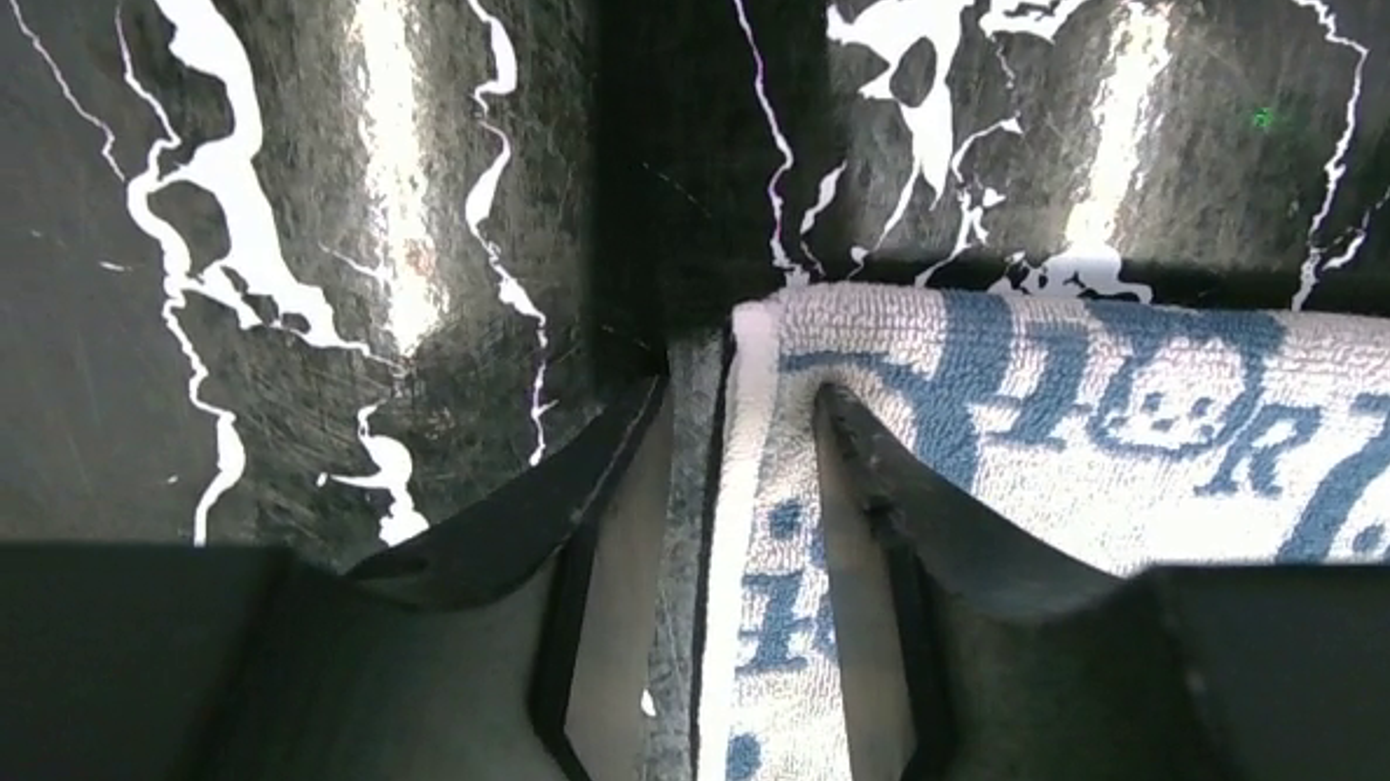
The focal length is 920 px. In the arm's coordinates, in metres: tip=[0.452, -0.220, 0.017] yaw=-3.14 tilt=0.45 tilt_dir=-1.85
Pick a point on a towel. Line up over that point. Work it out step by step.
Towel: at (1140, 433)
Spot straight below the gripper: (740, 402)
Offset right in the picture ≈ 0.066 m
Offset up in the picture ≈ -0.005 m
Picture right, in the arm's axes = (cos(yaw), sin(yaw)) = (cos(-3.14), sin(-3.14)) = (-1.000, -0.002)
Picture up, in the arm's axes = (-sin(yaw), cos(yaw)) = (0.002, -1.000)
Move = offset right * picture right + offset up * picture up = 0.066 * (-1.000, -0.002) + (-0.005) * (0.002, -1.000) = (-0.066, 0.005) m
Goal = tip + move = (0.452, -0.220) + (-0.066, 0.005) = (0.386, -0.215) m
Distance to move = sqrt((-0.066)^2 + 0.005^2) = 0.066 m
Lined up already (within 0.02 m)? 0.066 >= 0.02, so no
